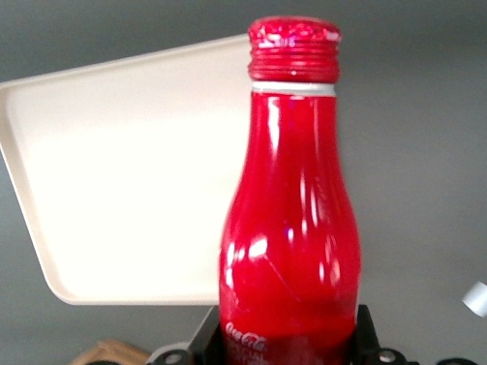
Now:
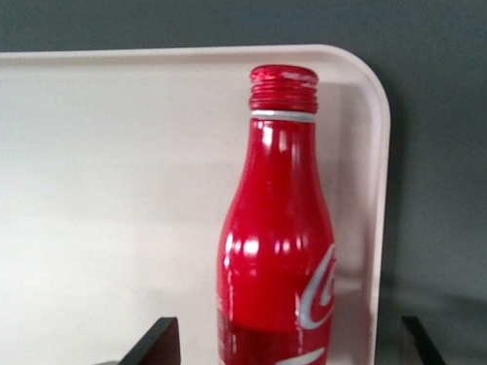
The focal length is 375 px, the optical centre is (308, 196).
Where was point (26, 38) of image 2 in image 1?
[108, 55]
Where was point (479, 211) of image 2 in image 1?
[375, 105]
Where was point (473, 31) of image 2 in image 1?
[355, 10]
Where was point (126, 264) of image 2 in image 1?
[192, 176]
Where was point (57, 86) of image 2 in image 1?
[132, 80]
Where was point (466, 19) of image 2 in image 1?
[350, 4]
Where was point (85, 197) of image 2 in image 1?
[161, 142]
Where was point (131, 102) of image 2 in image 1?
[178, 81]
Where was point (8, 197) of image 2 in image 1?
[113, 152]
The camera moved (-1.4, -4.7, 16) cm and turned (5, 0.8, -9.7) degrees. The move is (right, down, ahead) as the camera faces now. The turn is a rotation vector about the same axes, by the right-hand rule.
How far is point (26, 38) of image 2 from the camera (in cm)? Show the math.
Match in image 1: (108, 55)
Lens distortion: small
Corrected for the turn = (108, 55) rotated by (-5, -0.8, 9.7) degrees = (131, 59)
Parallax in x = 131 - 26 = 105 px
Pixels from centre = 131 - 308 = -177 px
Depth = (focal length · move right - pixels from centre · move ahead) / parallax = (375 · (-1.4) - (-177) · 16) / 105 = (-525 - (-2832)) / 105 = 2307 / 105 = 22.0 cm
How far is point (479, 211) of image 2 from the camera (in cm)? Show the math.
Match in image 1: (375, 105)
Lens distortion: small
Corrected for the turn = (375, 105) rotated by (-5, -0.8, 9.7) degrees = (380, 151)
Parallax in x = 380 - 479 = -99 px
Pixels from centre = 380 - 308 = 72 px
Depth = (focal length · move right - pixels from centre · move ahead) / parallax = (375 · (-1.4) - 72 · 16) / (-99) = (-525 - 1152) / (-99) = -1677 / (-99) = 16.9 cm
